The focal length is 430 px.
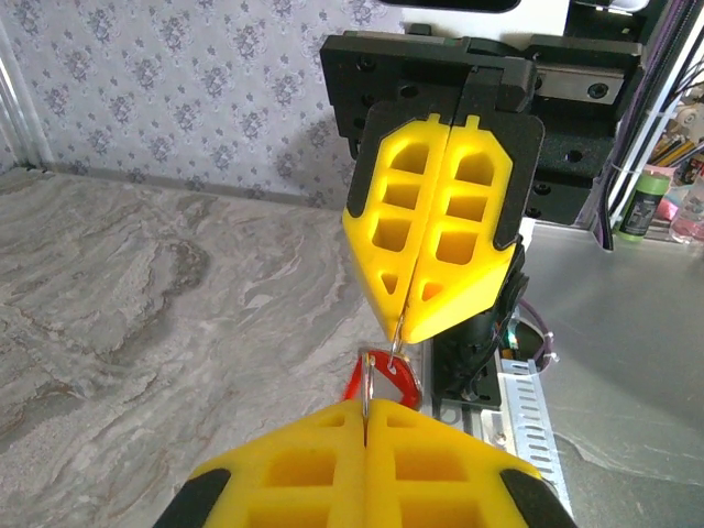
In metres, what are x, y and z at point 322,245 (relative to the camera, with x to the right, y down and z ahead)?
(-0.051, -0.028, 0.635)

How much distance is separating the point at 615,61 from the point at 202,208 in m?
0.646

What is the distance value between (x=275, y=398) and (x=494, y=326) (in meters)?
0.244

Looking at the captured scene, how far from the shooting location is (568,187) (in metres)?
0.160

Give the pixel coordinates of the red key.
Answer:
(387, 380)

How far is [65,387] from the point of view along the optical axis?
0.414m

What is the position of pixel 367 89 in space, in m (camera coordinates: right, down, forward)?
(0.004, -0.062, 0.152)

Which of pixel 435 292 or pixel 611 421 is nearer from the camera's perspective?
pixel 435 292

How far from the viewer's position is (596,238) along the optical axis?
0.714 metres

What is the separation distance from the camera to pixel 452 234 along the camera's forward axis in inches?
4.86

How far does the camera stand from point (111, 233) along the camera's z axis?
2.021 feet

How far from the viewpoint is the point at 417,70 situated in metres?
0.139

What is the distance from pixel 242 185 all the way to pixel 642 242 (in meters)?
0.705

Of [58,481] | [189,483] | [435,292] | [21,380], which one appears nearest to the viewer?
[189,483]

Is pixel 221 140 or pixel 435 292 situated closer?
pixel 435 292

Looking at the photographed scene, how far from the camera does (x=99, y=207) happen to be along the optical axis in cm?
66.5

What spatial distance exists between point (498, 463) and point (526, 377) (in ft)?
1.478

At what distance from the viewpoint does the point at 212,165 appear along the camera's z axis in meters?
0.782
